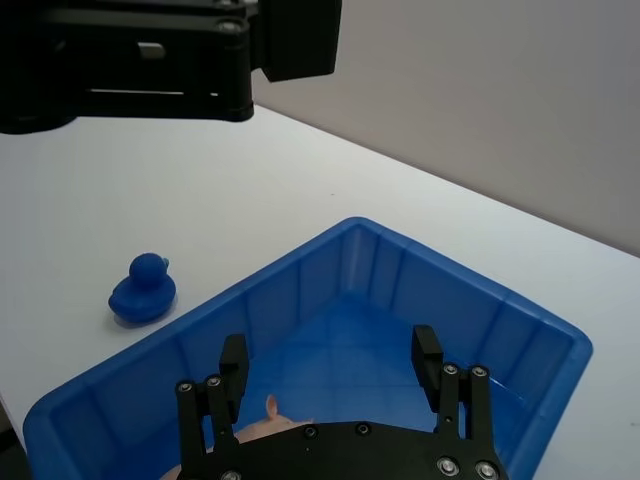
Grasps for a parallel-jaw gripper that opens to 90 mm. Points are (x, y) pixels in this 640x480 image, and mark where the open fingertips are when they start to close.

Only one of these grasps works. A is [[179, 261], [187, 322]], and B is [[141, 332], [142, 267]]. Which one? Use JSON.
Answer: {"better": "B", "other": "slips"}

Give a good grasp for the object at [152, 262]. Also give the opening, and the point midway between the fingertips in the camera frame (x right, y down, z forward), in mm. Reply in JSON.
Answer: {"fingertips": [[89, 304], [194, 286]], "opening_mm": 79, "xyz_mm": [-139, 44, 313]}

